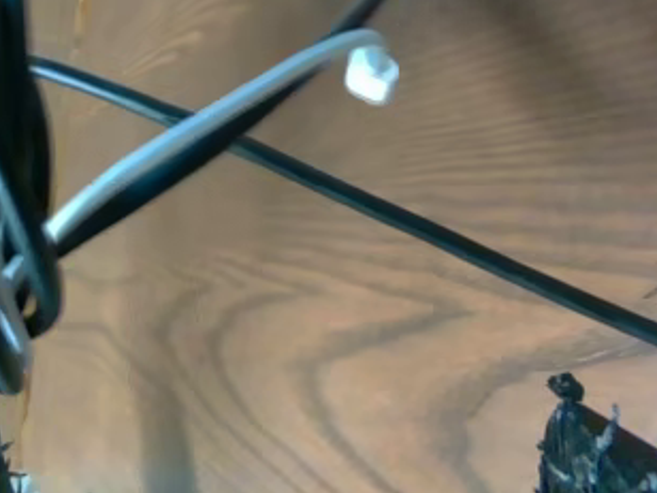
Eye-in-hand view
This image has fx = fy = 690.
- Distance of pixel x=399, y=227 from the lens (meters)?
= 0.268
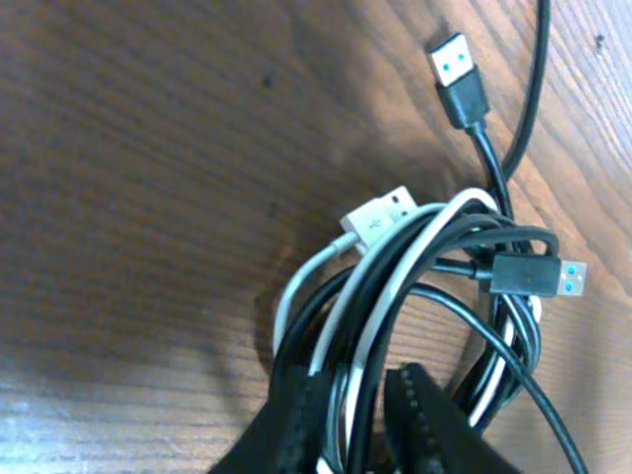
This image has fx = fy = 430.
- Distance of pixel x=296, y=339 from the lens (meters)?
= 0.116
